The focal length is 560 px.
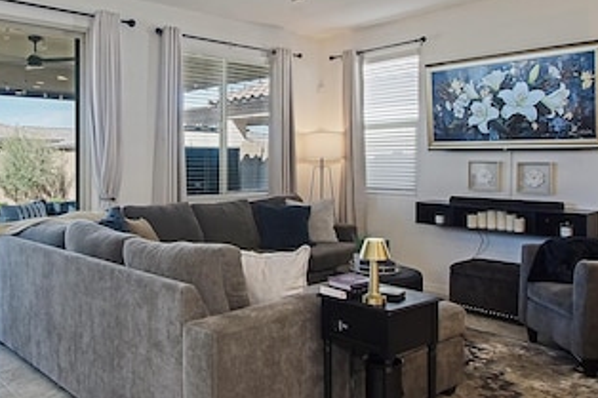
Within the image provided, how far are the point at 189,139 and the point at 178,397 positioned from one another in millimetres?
3679

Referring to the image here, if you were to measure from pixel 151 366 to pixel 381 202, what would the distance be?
432cm

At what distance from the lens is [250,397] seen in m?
2.26

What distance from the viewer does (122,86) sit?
191 inches

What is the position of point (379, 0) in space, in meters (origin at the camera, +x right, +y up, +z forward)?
(0.73, 1.87, 5.33)

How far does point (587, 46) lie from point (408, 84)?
1.74 metres

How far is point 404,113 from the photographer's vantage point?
6235 mm

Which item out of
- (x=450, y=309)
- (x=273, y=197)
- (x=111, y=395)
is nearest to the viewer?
(x=111, y=395)

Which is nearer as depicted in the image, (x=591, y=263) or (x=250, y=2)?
(x=591, y=263)

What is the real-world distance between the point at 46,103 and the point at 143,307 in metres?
2.90

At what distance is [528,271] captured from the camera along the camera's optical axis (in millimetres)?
4453

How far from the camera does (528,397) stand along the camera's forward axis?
3.38 m

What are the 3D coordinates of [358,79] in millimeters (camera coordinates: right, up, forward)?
(645, 1367, 6433)

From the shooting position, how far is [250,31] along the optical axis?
238 inches

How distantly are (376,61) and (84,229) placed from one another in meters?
4.25

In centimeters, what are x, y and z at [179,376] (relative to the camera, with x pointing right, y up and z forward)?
(-49, -72, 228)

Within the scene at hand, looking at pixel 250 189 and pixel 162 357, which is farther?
pixel 250 189

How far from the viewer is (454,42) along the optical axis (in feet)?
18.8

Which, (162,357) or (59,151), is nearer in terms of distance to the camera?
(162,357)

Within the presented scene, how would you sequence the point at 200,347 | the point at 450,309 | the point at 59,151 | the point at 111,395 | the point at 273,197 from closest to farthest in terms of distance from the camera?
the point at 200,347 → the point at 111,395 → the point at 450,309 → the point at 59,151 → the point at 273,197

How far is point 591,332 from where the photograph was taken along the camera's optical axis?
3.72m

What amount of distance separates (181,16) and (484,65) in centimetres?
292

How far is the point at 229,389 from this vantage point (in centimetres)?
218
